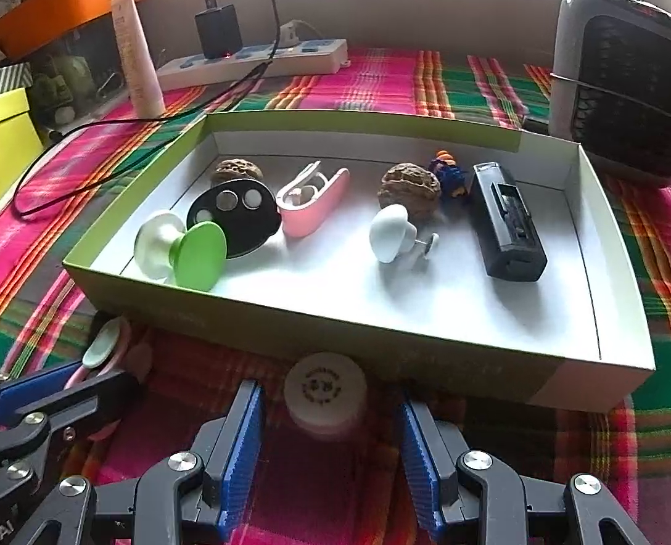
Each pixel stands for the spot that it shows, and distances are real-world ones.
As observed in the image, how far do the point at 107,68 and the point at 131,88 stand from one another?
22.5 cm

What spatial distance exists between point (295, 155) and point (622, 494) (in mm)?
254

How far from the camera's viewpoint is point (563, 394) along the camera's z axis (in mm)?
108

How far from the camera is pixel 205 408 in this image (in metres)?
0.13

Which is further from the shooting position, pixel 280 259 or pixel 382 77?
pixel 382 77

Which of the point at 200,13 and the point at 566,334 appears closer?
the point at 566,334

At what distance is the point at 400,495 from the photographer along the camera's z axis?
105 mm

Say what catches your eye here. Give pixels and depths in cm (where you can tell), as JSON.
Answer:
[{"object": "grey fan heater", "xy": [630, 84]}, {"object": "white-and-green spool", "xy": [184, 250], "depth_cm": 14.6}, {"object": "round cream-lidded pot", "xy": [325, 395], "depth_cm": 11.3}, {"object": "screw", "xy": [393, 235], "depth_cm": 15.7}, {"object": "power strip", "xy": [255, 56], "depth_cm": 38.4}]

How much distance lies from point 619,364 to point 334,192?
0.498 feet

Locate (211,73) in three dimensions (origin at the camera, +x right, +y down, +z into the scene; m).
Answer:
(-0.147, -0.242, 0.396)

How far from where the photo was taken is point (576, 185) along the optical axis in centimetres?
18.0

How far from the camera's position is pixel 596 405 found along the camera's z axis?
10.9 cm

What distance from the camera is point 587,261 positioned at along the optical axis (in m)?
0.16

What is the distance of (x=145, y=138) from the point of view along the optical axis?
312 millimetres

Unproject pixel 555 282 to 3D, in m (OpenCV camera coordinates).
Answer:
(0.103, 0.003, 0.156)

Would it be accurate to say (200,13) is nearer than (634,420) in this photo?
No

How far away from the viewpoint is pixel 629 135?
0.603 ft

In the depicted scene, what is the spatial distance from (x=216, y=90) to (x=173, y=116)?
74 millimetres
